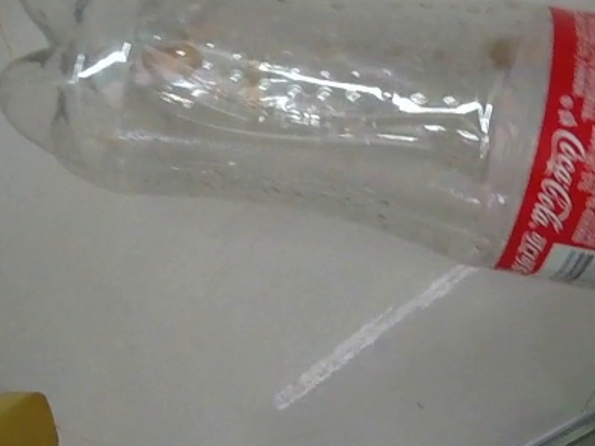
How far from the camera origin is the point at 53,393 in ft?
0.756

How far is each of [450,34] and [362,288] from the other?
0.263ft

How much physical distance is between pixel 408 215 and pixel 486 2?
6.1cm

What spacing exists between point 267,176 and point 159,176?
0.113ft

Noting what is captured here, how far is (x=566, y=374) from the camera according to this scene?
181 mm

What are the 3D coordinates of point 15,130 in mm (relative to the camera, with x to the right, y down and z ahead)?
(-88, -29, 192)

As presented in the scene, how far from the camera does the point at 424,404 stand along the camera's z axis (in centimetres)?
19.6

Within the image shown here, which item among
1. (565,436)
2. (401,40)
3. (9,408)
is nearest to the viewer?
(9,408)

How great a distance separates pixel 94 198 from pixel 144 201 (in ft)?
0.056

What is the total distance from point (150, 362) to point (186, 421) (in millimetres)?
27

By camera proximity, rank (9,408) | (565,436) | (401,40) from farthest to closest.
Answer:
(565,436) → (401,40) → (9,408)

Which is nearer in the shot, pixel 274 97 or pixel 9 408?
pixel 9 408

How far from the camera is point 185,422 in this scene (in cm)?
22.2

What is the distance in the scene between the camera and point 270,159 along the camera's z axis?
0.577 feet

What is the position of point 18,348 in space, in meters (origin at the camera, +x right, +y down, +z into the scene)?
(-0.102, 0.046, 0.226)

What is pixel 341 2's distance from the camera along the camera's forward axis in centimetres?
15.5

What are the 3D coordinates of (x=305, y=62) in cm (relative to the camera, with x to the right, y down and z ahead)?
(0.2, -4.2, 15.4)

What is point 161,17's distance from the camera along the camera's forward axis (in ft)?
0.529

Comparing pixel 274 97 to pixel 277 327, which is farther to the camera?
pixel 277 327

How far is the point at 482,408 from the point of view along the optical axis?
19.2cm

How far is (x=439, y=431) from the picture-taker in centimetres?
19.9

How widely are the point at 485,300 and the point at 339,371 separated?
54 millimetres
